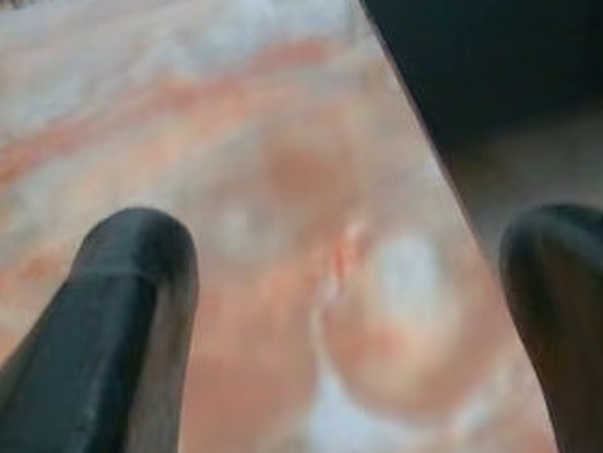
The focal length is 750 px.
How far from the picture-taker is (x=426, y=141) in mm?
376

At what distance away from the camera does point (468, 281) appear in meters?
0.284

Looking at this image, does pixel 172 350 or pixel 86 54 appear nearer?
pixel 172 350

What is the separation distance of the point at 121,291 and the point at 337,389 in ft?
0.628

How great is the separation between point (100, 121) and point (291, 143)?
0.526 ft

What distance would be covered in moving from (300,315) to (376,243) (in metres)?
0.049

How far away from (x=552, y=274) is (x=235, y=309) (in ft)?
0.713

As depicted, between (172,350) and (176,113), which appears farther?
(176,113)

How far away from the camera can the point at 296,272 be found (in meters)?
0.311

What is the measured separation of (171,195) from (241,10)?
0.279 m

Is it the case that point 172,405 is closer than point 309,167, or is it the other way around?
point 172,405

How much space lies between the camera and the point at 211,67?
525 mm

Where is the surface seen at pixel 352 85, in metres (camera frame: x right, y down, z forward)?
(0.029, -0.083, 0.448)

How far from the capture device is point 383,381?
0.253 meters

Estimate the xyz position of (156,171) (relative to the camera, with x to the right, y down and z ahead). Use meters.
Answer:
(-0.082, -0.031, 0.417)

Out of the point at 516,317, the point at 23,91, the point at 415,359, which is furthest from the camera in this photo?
the point at 23,91

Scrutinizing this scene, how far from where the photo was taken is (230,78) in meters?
0.501

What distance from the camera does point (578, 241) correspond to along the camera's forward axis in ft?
0.283

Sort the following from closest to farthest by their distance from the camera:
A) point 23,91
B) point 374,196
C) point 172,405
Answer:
1. point 172,405
2. point 374,196
3. point 23,91

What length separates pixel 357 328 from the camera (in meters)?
0.277

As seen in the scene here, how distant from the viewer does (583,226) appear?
88mm

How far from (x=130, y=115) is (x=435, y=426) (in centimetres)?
32.9

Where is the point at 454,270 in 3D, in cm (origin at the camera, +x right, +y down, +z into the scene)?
(5.8, 1.7, 29.1)
